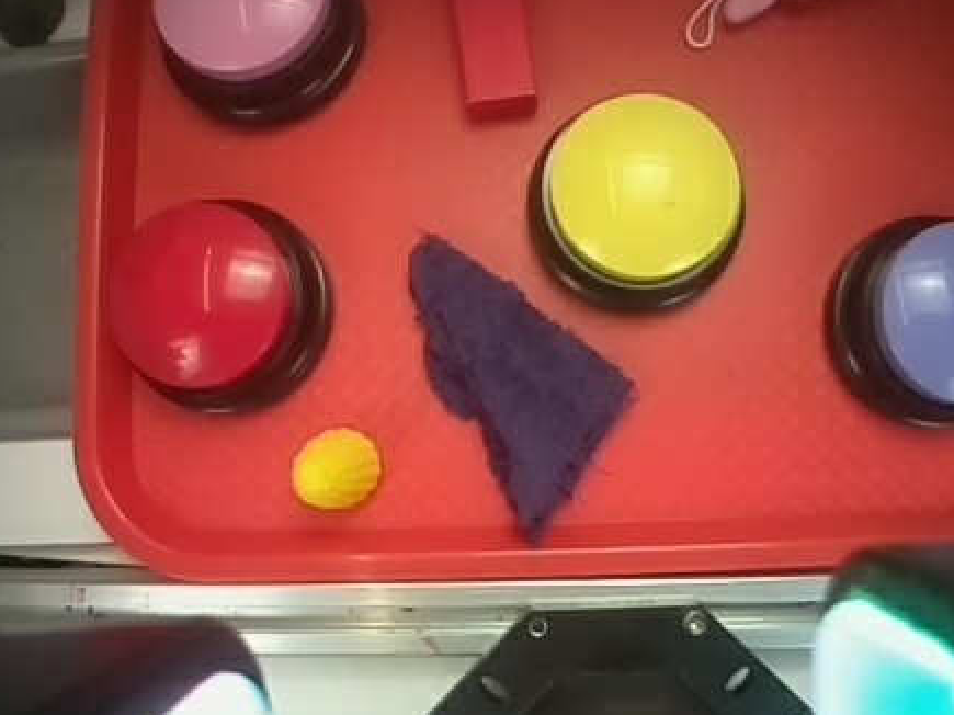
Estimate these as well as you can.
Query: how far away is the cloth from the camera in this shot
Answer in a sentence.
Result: That's 28cm.
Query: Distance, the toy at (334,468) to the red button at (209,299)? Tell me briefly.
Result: approx 8cm
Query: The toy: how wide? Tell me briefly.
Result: 3cm, roughly.
